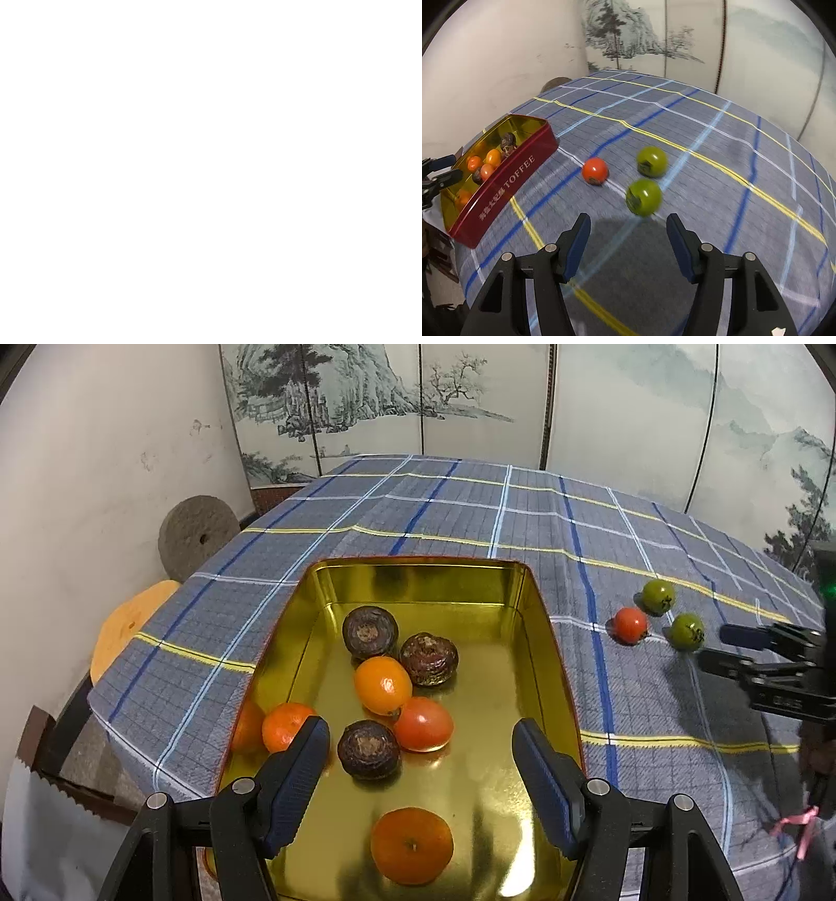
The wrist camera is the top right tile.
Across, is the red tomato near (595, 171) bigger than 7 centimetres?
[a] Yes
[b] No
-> [b] No
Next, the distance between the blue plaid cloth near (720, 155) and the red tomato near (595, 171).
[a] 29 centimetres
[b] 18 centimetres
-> [b] 18 centimetres
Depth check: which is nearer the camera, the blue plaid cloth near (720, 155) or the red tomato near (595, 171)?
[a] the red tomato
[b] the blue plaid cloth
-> [a] the red tomato
